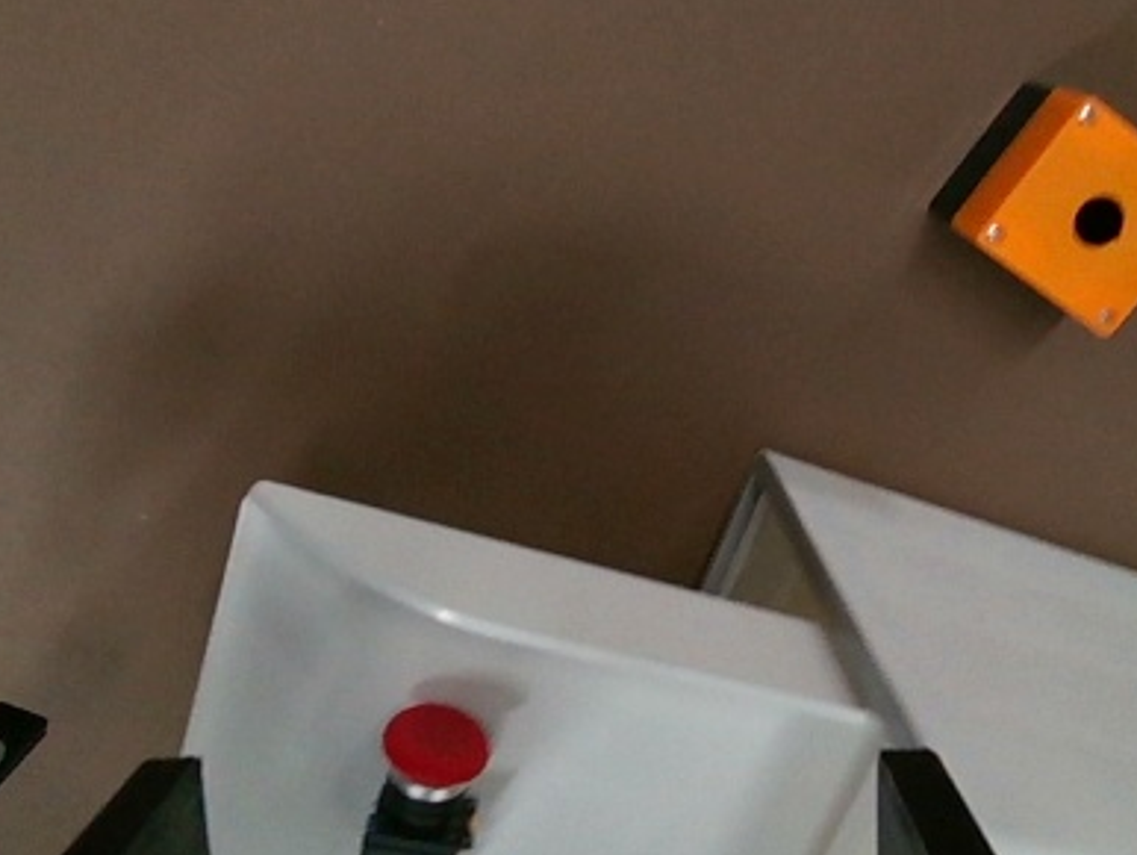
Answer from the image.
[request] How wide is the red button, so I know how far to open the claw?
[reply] The physical width of the red button comes out to 38 millimeters.
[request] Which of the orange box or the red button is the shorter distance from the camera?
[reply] Of the orange box and the red button, the lower depth value goes to the red button.
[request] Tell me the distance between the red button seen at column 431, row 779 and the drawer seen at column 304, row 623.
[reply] The vector from the red button to the drawer has a length of 71 millimeters.
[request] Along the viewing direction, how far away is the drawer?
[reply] Relative to the camera, the drawer sits at a depth of 405 millimeters.
